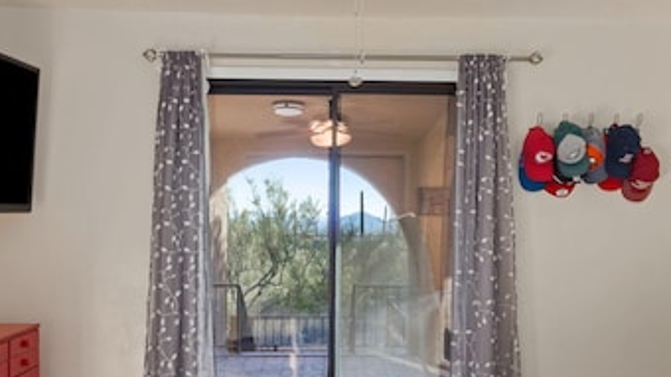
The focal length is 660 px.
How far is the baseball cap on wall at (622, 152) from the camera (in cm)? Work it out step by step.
Edge pixels: (622, 123), (622, 180)
Actual size ≈ 30.0 cm
Apparent size = 180 - 123 = 57 px
Depth = focal length · actual size / apparent size = 660 · 30.0 / 57 = 347.4 cm
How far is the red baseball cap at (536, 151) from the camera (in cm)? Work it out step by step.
Edge pixels: (538, 125), (538, 182)
Actual size ≈ 30.0 cm
Apparent size = 182 - 125 = 57 px
Depth = focal length · actual size / apparent size = 660 · 30.0 / 57 = 347.4 cm
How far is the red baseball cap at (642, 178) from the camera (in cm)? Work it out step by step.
Edge pixels: (653, 149), (631, 202)
Actual size ≈ 30.3 cm
Apparent size = √((653 - 631)² + (202 - 149)²) = 57 px
Depth = focal length · actual size / apparent size = 660 · 30.3 / 57 = 350.8 cm
